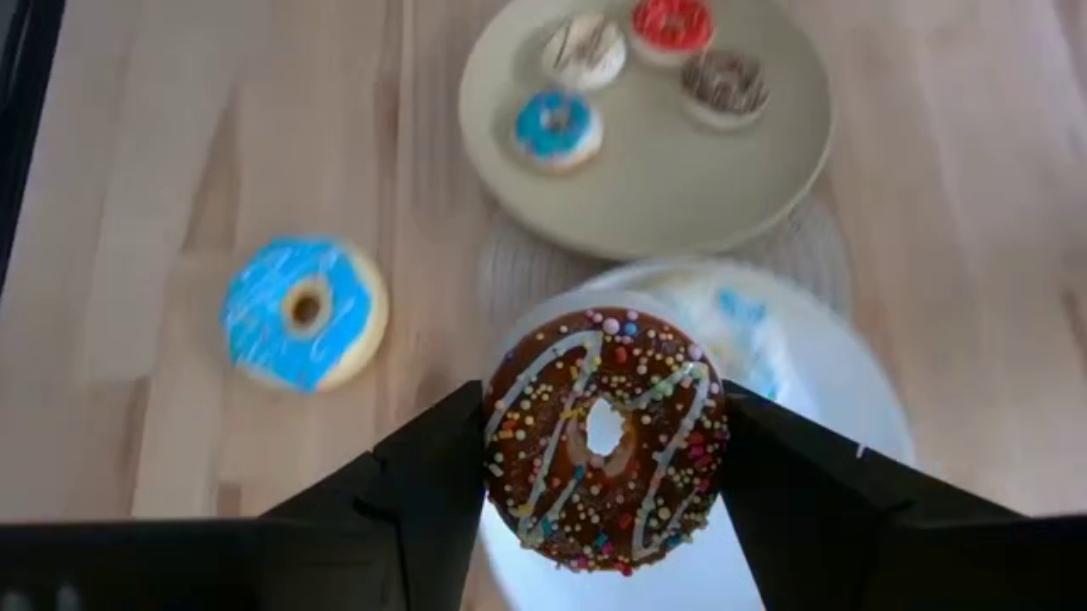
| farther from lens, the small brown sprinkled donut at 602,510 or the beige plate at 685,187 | beige plate |
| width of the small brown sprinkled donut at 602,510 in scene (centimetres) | 4.0 |
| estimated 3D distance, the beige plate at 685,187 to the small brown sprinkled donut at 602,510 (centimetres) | 23.7 |
